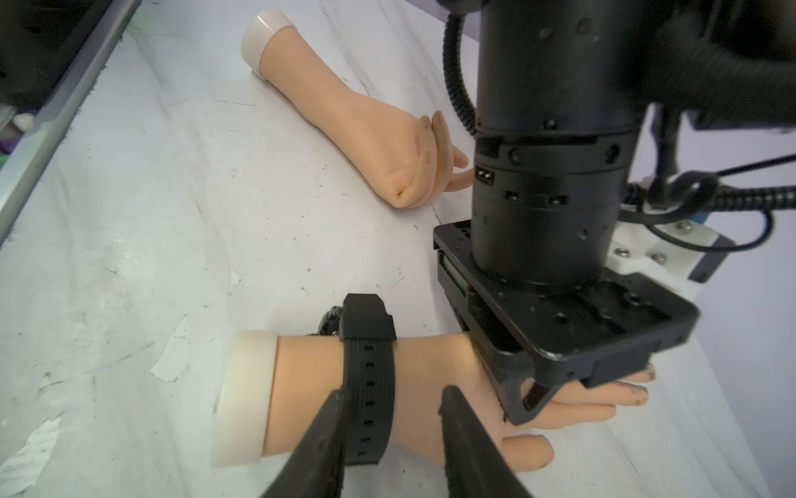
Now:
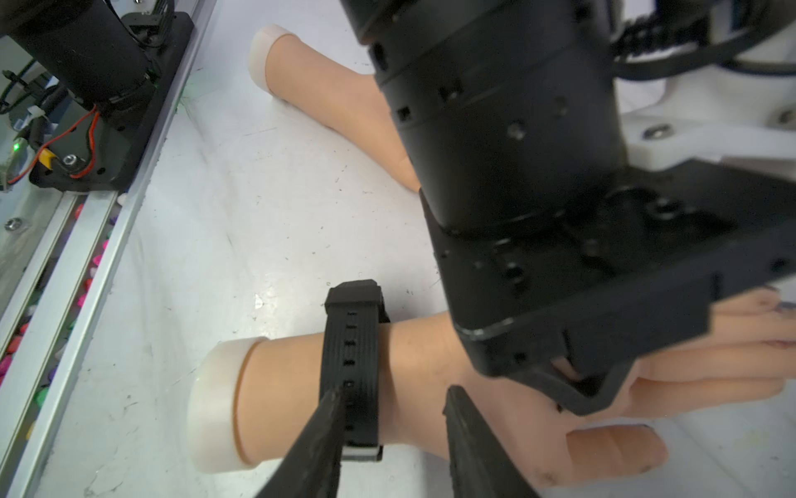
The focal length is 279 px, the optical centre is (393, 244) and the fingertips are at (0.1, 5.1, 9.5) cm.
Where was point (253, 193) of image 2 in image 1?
[228, 165]
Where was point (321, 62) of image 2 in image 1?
[321, 65]
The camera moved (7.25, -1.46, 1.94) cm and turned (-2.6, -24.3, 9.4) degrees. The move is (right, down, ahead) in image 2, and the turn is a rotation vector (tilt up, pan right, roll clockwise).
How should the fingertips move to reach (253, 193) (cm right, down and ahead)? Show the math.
In image 1: (228, 165)
Lens distortion: small
Corrected for the turn = (228, 165) rotated by (2.6, 24.3, -9.4) degrees = (351, 179)
Parallax in x = 351 - 253 = 98 px
Pixels from centre = 351 - 393 = -42 px
Depth = (focal length × move right - pixels from centre × move ahead) / parallax = (279 × 7.25 - (-42) × 1.94) / 98 = (2022.75 - (-81.48)) / 98 = 2104.23 / 98 = 21.5 cm
Right of the camera ≈ -10.8 cm
Down from the camera ≈ -3.6 cm
Offset = (right, down, depth) - fingertips = (-10.8, -3.6, 21.5) - (0.1, 5.1, 9.5) = (-10.9, -8.7, 12.0) cm
Between the fingers? no
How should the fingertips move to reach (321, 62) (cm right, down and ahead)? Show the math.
In image 1: (321, 65)
Lens distortion: small
Corrected for the turn = (321, 65) rotated by (2.6, 24.3, -9.4) degrees = (411, 59)
Parallax in x = 411 - 321 = 90 px
Pixels from centre = 411 - 393 = 18 px
Depth = (focal length × move right - pixels from centre × move ahead) / parallax = (279 × 7.25 - 18 × 1.94) / 90 = (2022.75 - 34.92) / 90 = 1987.83 / 90 = 22.1 cm
Right of the camera ≈ -5.7 cm
Down from the camera ≈ -13.4 cm
Offset = (right, down, depth) - fingertips = (-5.7, -13.4, 22.1) - (0.1, 5.1, 9.5) = (-5.8, -18.5, 12.6) cm
Between the fingers? no
